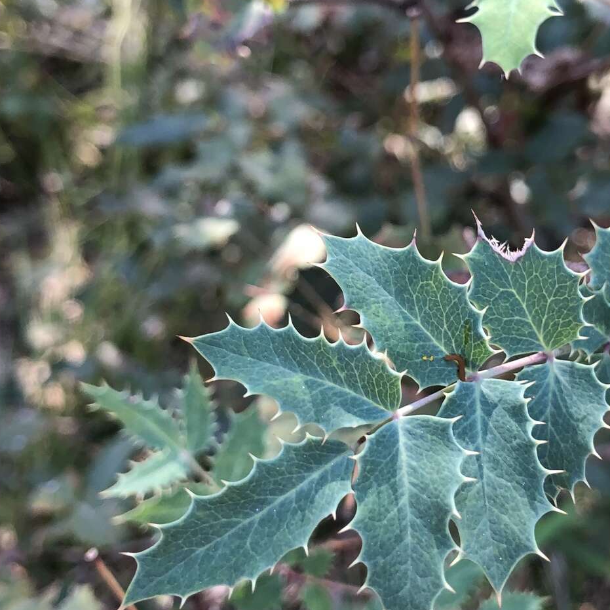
the depth at the holly-like leaf at pixel (247,523)?
[1] 18.9 cm
[2] 11.8 cm
Answer: [1] 18.9 cm
The holly-like leaf at pixel (247,523) — how long is it?
[1] 4.2 cm
[2] 6.4 cm
Answer: [1] 4.2 cm
